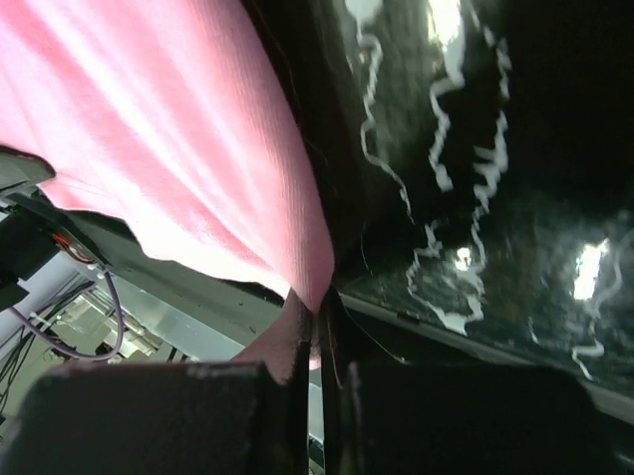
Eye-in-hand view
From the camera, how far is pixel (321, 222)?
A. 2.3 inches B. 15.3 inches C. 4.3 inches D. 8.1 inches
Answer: C. 4.3 inches
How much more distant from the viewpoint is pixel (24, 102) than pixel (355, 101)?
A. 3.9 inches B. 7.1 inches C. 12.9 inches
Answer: A. 3.9 inches
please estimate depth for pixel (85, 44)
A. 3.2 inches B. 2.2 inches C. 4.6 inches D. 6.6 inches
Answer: C. 4.6 inches
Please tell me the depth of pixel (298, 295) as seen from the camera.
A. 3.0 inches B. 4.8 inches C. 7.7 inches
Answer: B. 4.8 inches
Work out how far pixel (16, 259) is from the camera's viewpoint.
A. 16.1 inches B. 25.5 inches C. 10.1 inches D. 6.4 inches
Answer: A. 16.1 inches
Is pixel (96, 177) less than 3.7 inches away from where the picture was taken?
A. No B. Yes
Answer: A. No
